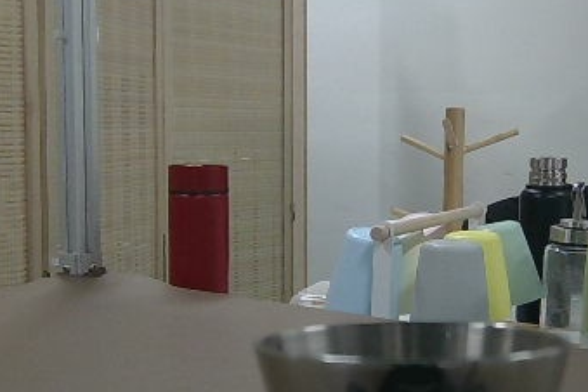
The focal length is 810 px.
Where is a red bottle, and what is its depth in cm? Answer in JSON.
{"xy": [198, 184], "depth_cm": 81.4}
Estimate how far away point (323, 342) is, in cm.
21.5
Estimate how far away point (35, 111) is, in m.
1.332
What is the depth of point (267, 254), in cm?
198.1
